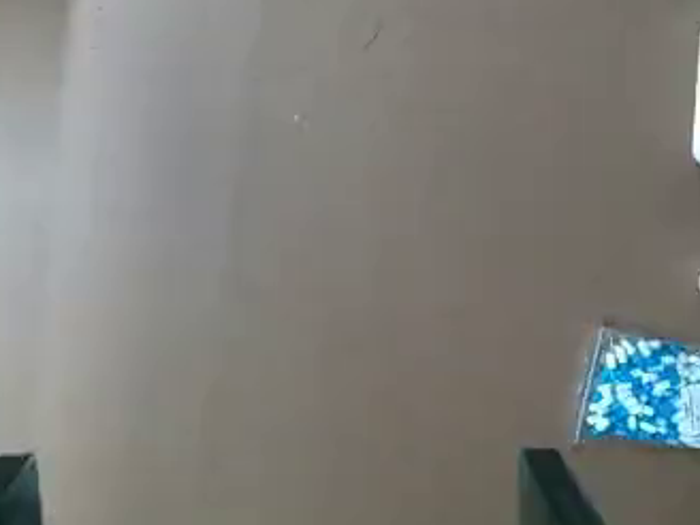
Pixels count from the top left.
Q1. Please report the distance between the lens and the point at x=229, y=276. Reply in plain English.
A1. The camera's distance to the point at x=229, y=276 comes out to 62.3 cm.

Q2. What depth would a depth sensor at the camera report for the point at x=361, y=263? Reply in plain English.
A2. Looking through the camera, the point at x=361, y=263 is about 62.2 cm away.

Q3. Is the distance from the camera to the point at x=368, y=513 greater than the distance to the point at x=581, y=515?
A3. Yes.

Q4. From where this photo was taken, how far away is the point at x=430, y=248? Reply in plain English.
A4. The estimated depth of the point at x=430, y=248 from the camera is 62.0 cm.

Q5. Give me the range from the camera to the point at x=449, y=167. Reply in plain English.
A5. Looking through the camera, the point at x=449, y=167 is about 60.2 cm away.

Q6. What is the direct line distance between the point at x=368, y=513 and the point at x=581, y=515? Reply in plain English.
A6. Going straight from the point at x=368, y=513 to the point at x=581, y=515 covers 58.7 cm.

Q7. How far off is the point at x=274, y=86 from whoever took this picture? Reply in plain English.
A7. The camera is separated from the point at x=274, y=86 by 58.1 cm.

